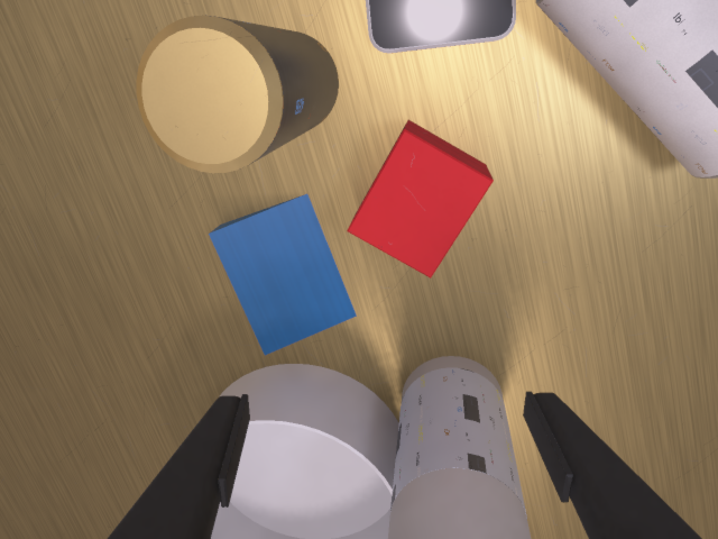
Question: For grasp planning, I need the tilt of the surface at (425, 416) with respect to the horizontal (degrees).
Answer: 90°.

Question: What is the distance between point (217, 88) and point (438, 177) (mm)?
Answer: 124 millimetres.

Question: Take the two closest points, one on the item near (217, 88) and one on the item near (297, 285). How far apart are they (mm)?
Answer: 37 millimetres.

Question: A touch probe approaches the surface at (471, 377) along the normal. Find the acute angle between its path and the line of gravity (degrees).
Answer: 90°.

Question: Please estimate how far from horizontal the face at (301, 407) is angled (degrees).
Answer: 90°.

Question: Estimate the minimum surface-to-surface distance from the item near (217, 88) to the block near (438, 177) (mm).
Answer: 39 millimetres.

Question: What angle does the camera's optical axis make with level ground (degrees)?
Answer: 69°.

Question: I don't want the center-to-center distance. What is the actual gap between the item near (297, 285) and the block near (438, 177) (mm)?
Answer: 25 millimetres.

